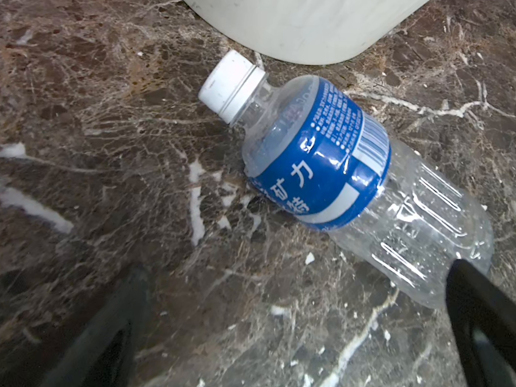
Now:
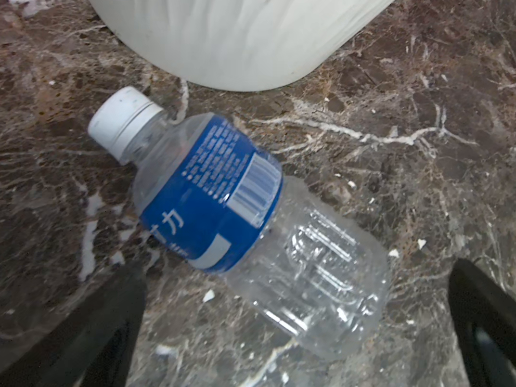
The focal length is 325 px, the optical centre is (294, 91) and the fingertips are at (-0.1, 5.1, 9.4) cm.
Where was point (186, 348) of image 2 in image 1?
[297, 308]
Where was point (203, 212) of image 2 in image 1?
[332, 162]
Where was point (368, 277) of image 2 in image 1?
[477, 225]
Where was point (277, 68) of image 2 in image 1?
[354, 38]
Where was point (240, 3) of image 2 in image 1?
out of view
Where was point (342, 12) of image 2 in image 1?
out of view
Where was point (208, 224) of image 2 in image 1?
[337, 173]
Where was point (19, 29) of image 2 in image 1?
[102, 1]
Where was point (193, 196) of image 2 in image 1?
[322, 147]
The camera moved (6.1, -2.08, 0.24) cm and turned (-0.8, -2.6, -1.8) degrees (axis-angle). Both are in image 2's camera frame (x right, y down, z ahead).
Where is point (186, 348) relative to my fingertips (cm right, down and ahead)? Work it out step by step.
In image 1: (297, 308)
Lens distortion: small
Corrected for the turn = (297, 308) rotated by (0.8, 2.6, 1.8) degrees = (305, 302)
Parallax in x = 305 − 186 = 119 px
Pixels from centre = 305 − 294 = 11 px
Depth = (focal length × move right − pixels from centre × move ahead) ÷ parallax = (325 × 6.1 − 11 × 0.24) ÷ 119 = (1982.5 − 2.64) ÷ 119 = 1979.86 ÷ 119 = 16.6 cm
Right of the camera ≈ -5.5 cm
Down from the camera ≈ 12.3 cm
Offset = (right, down, depth) − fingertips = (-5.5, 12.3, 16.6) − (-0.1, 5.1, 9.4) = (-5.4, 7.2, 7.2) cm
Is that point where the fingertips would close? no
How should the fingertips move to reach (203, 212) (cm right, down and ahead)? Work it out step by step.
In image 1: (332, 162)
Lens distortion: small
Corrected for the turn = (332, 162) rotated by (0.8, 2.6, 1.8) degrees = (345, 159)
Parallax in x = 345 − 203 = 142 px
Pixels from centre = 345 − 294 = 51 px
Depth = (focal length × move right − pixels from centre × move ahead) ÷ parallax = (325 × 6.1 − 51 × 0.24) ÷ 142 = (1982.5 − 12.24) ÷ 142 = 1970.26 ÷ 142 = 13.9 cm
Right of the camera ≈ -3.9 cm
Down from the camera ≈ 4.8 cm
Offset = (right, down, depth) − fingertips = (-3.9, 4.8, 13.9) − (-0.1, 5.1, 9.4) = (-3.8, -0.3, 4.5) cm
Is that point where the fingertips would close? no
